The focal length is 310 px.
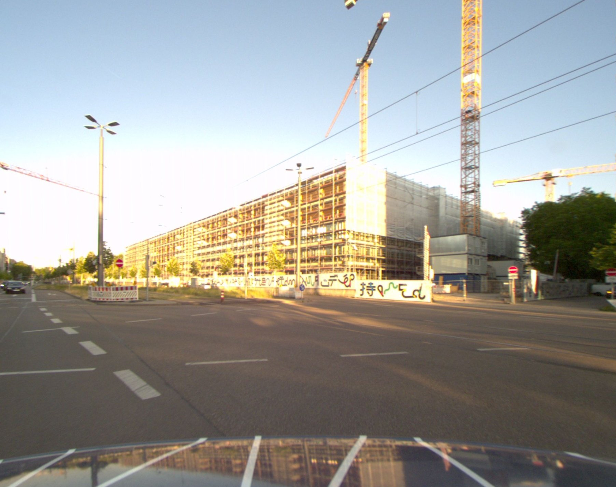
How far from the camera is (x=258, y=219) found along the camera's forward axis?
7178cm

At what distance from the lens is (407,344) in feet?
27.6

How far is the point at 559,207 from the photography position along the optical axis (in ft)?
259

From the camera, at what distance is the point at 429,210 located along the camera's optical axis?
69952mm

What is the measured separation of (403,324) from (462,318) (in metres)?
4.96

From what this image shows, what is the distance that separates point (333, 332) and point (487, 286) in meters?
49.9

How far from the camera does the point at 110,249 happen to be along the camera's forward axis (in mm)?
30508

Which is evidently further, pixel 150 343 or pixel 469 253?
pixel 469 253

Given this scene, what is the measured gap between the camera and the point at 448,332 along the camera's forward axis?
35.0 ft

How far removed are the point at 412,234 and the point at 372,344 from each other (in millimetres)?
59447

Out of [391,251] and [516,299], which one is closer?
[516,299]

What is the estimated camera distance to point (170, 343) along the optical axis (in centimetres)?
718

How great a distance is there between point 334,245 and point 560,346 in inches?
1807

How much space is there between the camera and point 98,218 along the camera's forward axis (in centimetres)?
1947

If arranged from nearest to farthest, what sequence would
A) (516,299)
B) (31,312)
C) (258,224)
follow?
(31,312), (516,299), (258,224)

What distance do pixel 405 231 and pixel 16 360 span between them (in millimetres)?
62316

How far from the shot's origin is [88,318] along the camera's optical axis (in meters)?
11.8

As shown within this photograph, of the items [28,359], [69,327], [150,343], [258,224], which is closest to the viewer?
[28,359]

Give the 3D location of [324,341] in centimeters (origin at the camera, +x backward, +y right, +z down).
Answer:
(-832, 39, 266)

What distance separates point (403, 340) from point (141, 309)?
13395mm

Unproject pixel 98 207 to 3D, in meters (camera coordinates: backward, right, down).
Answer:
(-19.42, -14.21, -2.49)

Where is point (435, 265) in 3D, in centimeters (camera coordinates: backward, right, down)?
(-5080, 1877, 354)

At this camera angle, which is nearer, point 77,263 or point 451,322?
point 451,322
